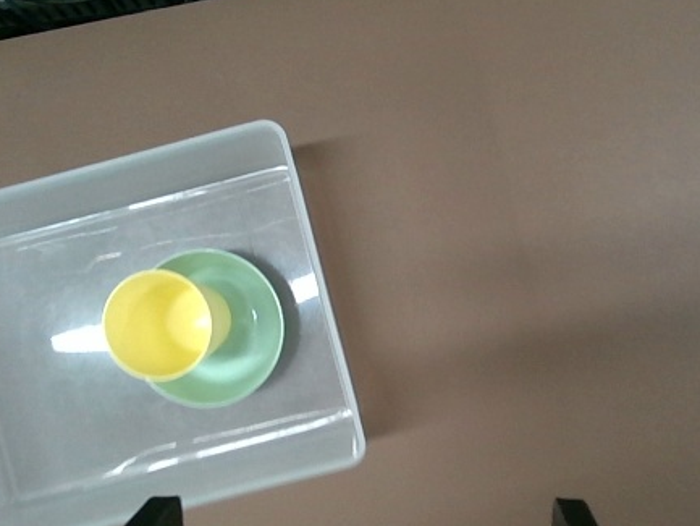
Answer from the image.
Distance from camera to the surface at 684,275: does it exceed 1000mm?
No.
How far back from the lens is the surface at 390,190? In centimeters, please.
52.2cm.
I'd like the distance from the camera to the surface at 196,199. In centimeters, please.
53.3cm.
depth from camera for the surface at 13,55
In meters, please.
0.547m.
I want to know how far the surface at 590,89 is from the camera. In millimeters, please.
512mm.
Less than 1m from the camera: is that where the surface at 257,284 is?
Yes.
